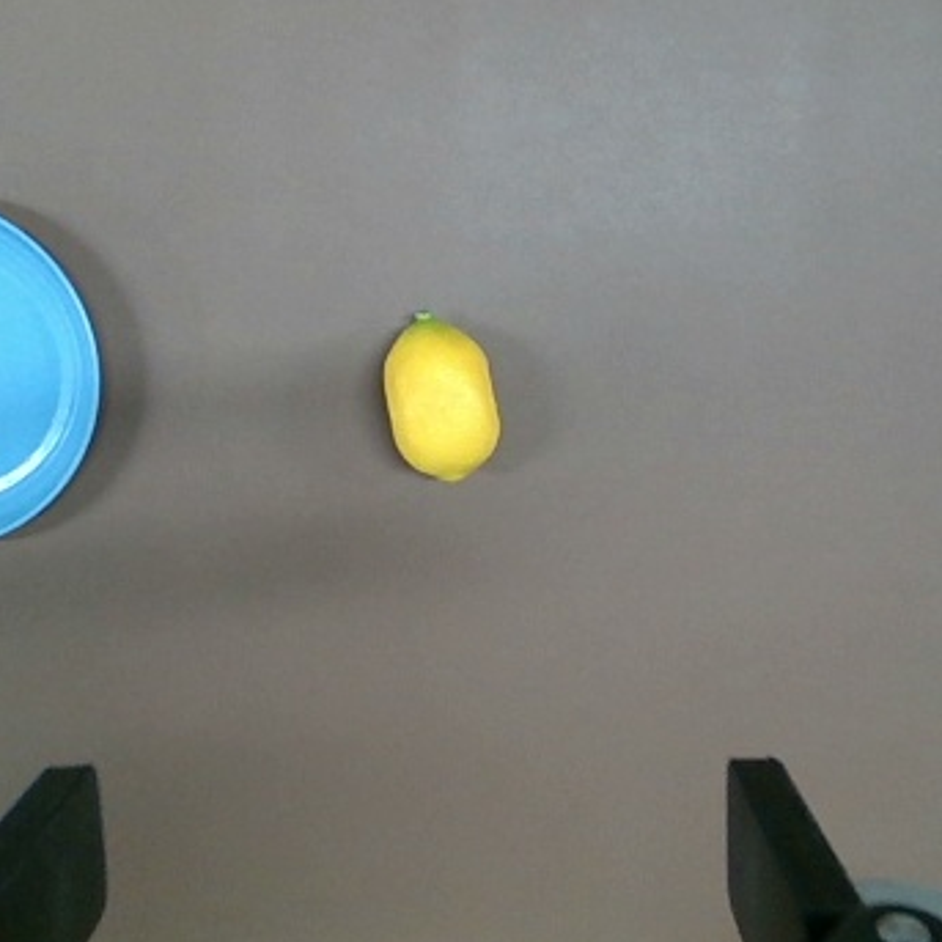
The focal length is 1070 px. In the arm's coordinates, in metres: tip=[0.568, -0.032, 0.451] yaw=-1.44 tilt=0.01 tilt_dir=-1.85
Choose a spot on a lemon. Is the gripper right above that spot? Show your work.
Lemon: pixel (440, 399)
Spot straight below the gripper: (450, 413)
Gap right in the picture: about -0.004 m
Gap up in the picture: about 0.007 m
Picture right, in the arm's axes = (cos(yaw), sin(yaw)) = (cos(-1.44), sin(-1.44)) = (0.130, -0.991)
Picture up, in the arm's axes = (-sin(yaw), cos(yaw)) = (0.991, 0.130)
Move = gap right * picture right + gap up * picture up = -0.004 * (0.130, -0.991) + 0.007 * (0.991, 0.130) = (0.006, 0.005) m
Target = tip + move = (0.568, -0.032) + (0.006, 0.005) = (0.574, -0.027) m
Distance to move = sqrt(0.006^2 + 0.005^2) = 0.008 m
Lined up (within 0.02 m)? 0.008 < 0.02, so yes
